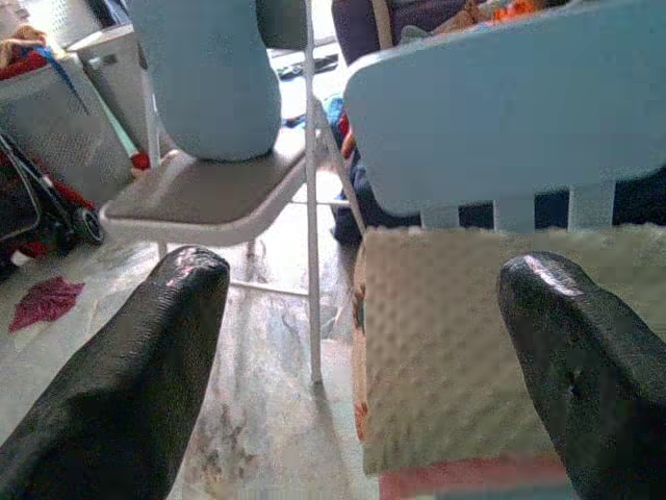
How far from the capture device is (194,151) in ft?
2.979

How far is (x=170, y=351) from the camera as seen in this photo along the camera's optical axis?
6.8cm

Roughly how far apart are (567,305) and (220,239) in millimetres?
692

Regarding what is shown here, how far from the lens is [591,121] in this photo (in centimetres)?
46.6

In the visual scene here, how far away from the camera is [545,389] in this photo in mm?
83

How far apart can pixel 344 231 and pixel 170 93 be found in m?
0.549

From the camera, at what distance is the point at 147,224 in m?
0.785

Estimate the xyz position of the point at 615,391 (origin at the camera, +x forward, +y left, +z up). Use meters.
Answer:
(0.062, -0.041, -0.020)

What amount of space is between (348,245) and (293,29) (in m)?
0.595

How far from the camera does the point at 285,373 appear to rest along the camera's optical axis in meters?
0.955

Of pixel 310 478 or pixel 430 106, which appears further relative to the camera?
pixel 310 478

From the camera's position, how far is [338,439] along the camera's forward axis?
2.703ft

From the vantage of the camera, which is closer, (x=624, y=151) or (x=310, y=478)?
(x=624, y=151)

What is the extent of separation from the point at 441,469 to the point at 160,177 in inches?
30.73

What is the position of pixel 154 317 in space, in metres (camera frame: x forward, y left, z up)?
(0.069, 0.030, -0.011)

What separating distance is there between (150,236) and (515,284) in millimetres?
799

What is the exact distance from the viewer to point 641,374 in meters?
0.059

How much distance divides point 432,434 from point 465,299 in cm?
14.3

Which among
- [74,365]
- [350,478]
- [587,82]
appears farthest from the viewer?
[350,478]

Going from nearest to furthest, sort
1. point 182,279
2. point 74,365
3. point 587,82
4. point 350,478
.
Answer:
point 74,365, point 182,279, point 587,82, point 350,478

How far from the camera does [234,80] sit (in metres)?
0.802

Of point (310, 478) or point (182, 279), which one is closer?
point (182, 279)

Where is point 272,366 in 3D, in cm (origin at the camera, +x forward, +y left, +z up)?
(97.7, 14.8, -26.3)
